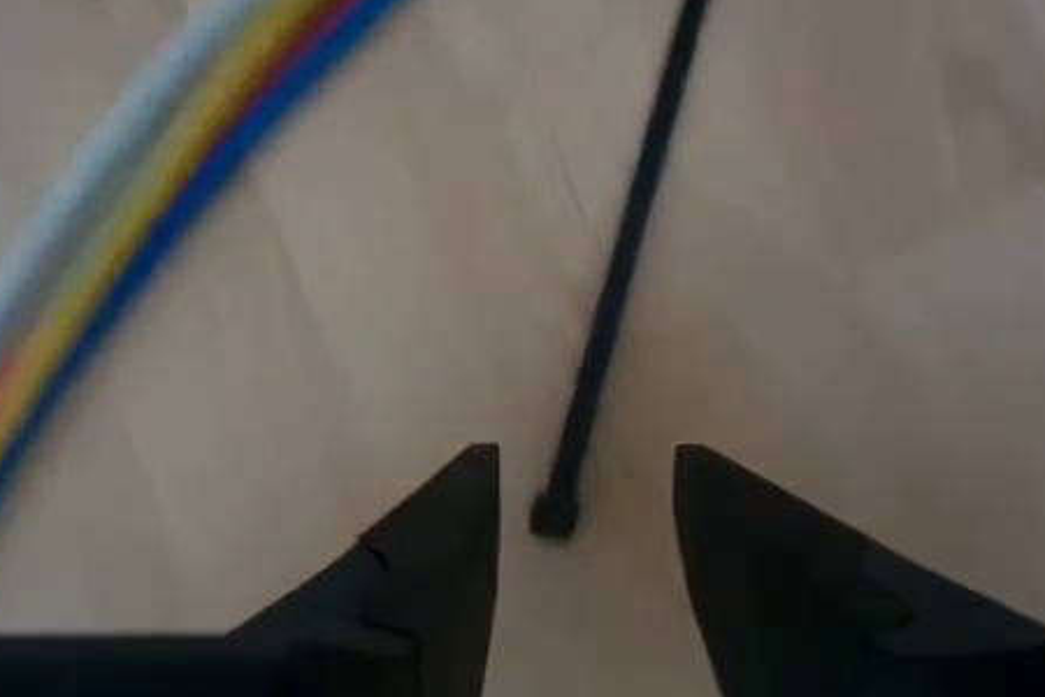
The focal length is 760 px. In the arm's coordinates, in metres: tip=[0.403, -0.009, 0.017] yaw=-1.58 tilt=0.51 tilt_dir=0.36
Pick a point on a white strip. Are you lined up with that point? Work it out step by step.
White strip: pixel (107, 156)
Going straight down, the gripper lands at: (607, 473)
Offset right in the image ≈ -0.094 m
Offset up in the image ≈ 0.059 m
Image right, in the arm's axes = (cos(yaw), sin(yaw)) = (cos(-1.58), sin(-1.58)) = (-0.009, -1.000)
Image up, in the arm's axes = (-sin(yaw), cos(yaw)) = (1.000, -0.009)
Move = offset right × image right + offset up × image up = -0.094 × (-0.009, -1.000) + 0.059 × (1.000, -0.009) = (0.060, 0.093) m
Goal = tip + move = (0.403, -0.009) + (0.060, 0.093) = (0.463, 0.084) m
Distance to move = √(0.060² + 0.093²) = 0.111 m
Lined up (within 0.02 m)? 0.111 ≥ 0.02, so no
